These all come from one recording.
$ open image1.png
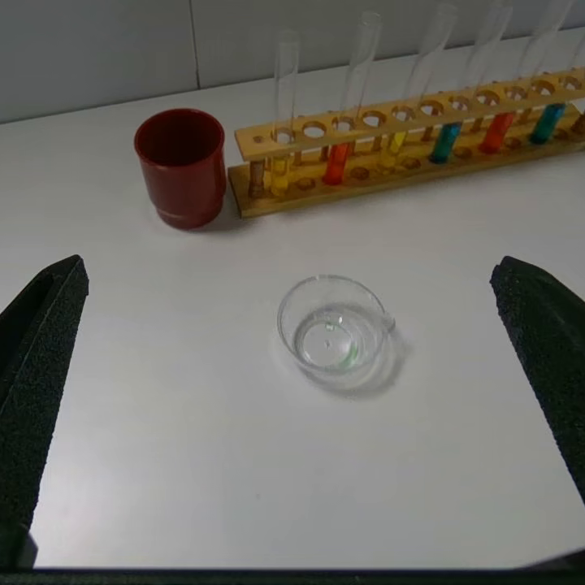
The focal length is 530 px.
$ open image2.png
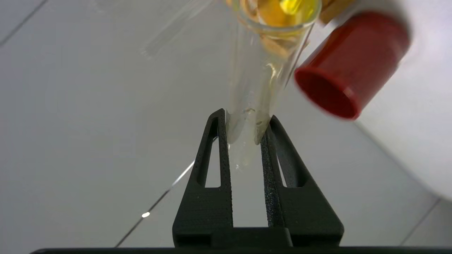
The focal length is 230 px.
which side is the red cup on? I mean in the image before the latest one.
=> Left
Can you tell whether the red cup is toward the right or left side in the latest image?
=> Right
